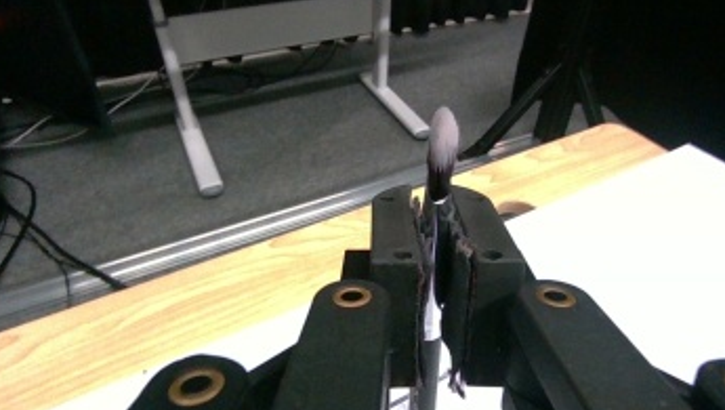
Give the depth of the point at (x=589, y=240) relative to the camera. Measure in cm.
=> Its depth is about 40.1 centimetres.
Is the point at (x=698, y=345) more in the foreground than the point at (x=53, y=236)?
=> yes
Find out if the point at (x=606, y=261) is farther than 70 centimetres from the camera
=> no
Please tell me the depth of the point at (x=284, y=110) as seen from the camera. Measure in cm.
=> 176.7 centimetres, roughly.
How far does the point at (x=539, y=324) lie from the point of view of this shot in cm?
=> 6.5 centimetres from the camera.
